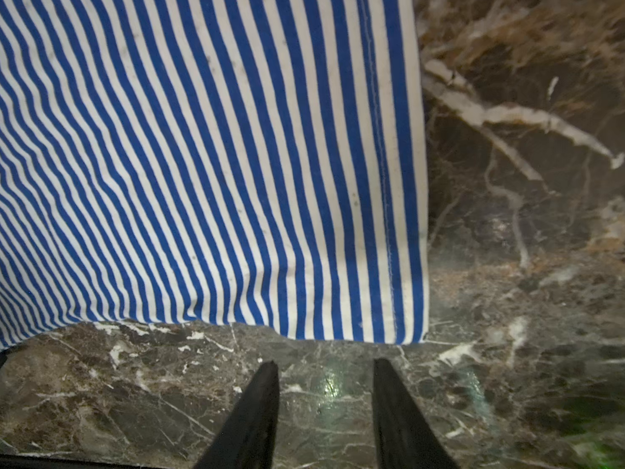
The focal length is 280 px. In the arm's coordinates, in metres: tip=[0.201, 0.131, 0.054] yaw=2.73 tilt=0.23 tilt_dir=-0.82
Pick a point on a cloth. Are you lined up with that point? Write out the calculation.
Cloth: at (176, 160)
Spot straight below the gripper: (346, 291)
Error right in the picture ~ -0.082 m
Error up in the picture ~ 0.056 m
Picture right, in the arm's axes = (cos(yaw), sin(yaw)) = (cos(2.73), sin(2.73)) = (-0.916, 0.400)
Picture up, in the arm's axes = (-sin(yaw), cos(yaw)) = (-0.400, -0.916)
Move = error right * picture right + error up * picture up = -0.082 * (-0.916, 0.400) + 0.056 * (-0.400, -0.916) = (0.053, -0.084) m
Goal = tip + move = (0.201, 0.131) + (0.053, -0.084) = (0.254, 0.047) m
Distance to move = sqrt(0.053**2 + (-0.084)**2) = 0.099 m
Lined up (within 0.02 m)? 0.099 >= 0.02, so no
